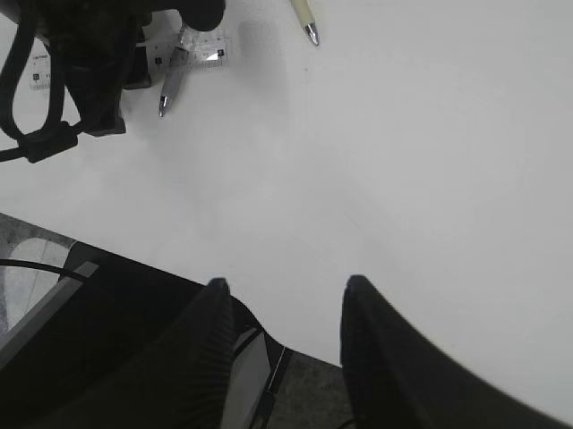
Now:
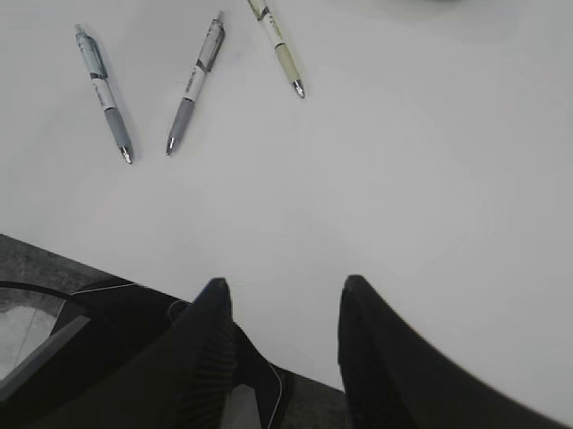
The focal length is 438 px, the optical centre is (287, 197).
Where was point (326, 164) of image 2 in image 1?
[343, 127]
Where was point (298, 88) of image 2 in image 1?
[311, 34]
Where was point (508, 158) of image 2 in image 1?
[554, 120]
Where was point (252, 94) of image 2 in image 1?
[257, 41]
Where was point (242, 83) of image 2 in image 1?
[245, 27]
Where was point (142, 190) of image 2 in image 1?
[136, 156]
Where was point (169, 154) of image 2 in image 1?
[163, 115]
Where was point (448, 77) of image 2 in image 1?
[491, 19]
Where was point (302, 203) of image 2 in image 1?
[314, 171]
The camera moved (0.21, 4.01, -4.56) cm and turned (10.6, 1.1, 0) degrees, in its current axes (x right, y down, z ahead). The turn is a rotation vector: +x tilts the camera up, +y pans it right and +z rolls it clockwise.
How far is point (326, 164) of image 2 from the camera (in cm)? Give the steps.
Match in image 1: (343, 127)
Lens distortion: small
Without the rotation = (343, 127) rotated by (-10.6, -1.1, 0) degrees = (334, 209)
Parallax in y = 209 − 164 = 45 px
Pixels from centre = 209 − 197 = 12 px
Depth = (focal length × move down − pixels from centre × move ahead) ÷ parallax = (438 × 4.01 − 12 × (-4.56)) ÷ 45 = (1756.38 − (-54.72)) ÷ 45 = 1811.1 ÷ 45 = 40.2 cm
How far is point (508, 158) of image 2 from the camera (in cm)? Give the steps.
Match in image 1: (554, 120)
Lens distortion: small
Without the rotation = (554, 120) rotated by (-10.6, -1.1, 0) degrees = (539, 202)
Parallax in y = 202 − 158 = 44 px
Pixels from centre = 202 − 197 = 5 px
Depth = (focal length × move down − pixels from centre × move ahead) ÷ parallax = (438 × 4.01 − 5 × (-4.56)) ÷ 44 = (1756.38 − (-22.8)) ÷ 44 = 1779.18 ÷ 44 = 40.4 cm
